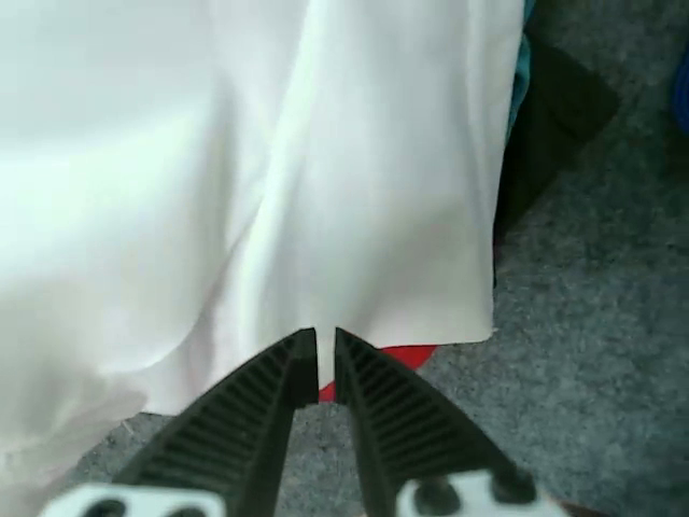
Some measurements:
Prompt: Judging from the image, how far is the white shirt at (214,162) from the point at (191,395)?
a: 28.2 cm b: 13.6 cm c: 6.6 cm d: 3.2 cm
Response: c: 6.6 cm

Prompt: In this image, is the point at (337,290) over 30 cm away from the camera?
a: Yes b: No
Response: b: No

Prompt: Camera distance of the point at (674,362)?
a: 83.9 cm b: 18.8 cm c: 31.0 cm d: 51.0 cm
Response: b: 18.8 cm

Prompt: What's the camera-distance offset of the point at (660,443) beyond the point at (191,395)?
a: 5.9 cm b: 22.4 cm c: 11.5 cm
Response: a: 5.9 cm

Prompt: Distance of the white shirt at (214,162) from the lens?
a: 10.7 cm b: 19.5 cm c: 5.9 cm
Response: a: 10.7 cm

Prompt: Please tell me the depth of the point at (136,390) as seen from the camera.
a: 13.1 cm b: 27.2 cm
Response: a: 13.1 cm

